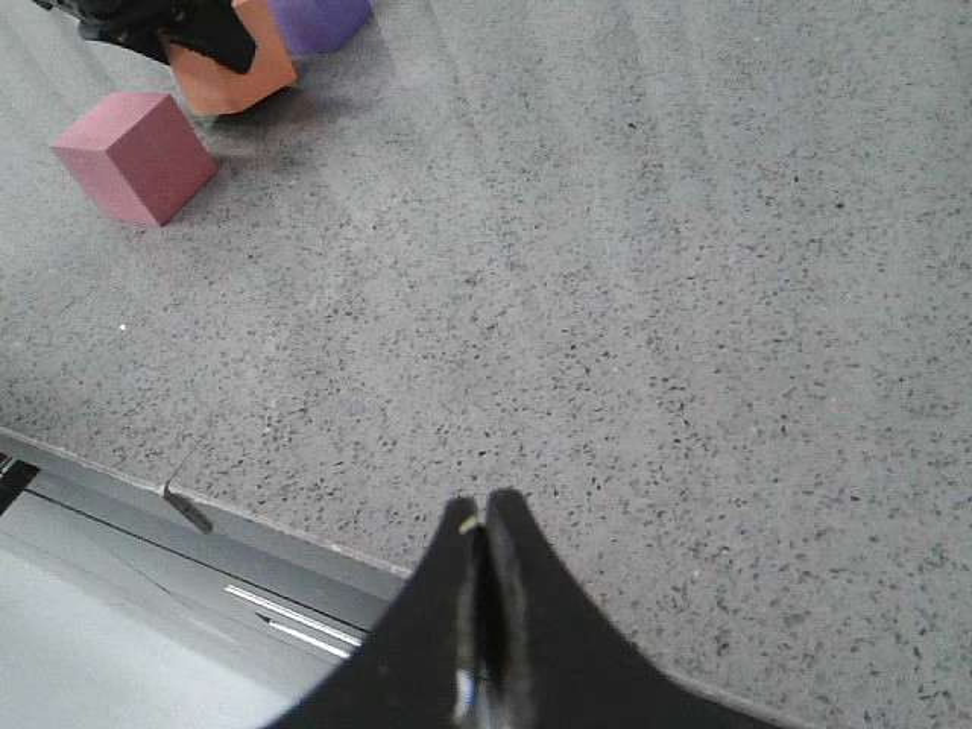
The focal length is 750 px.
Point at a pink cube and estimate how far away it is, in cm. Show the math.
Location: (132, 152)
Edges: (96, 104), (179, 207)
Size in pixels = √((179 - 96)² + (207 - 104)²) = 132 px
Actual size ≈ 8.0 cm
Depth = focal length × actual size / size in pixels = 750 × 8.0 / 132 = 45.5 cm
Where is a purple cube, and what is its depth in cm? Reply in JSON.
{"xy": [315, 26], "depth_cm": 57.9}
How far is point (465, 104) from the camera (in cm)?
47.9
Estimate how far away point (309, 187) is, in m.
0.464
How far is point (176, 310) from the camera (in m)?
0.416
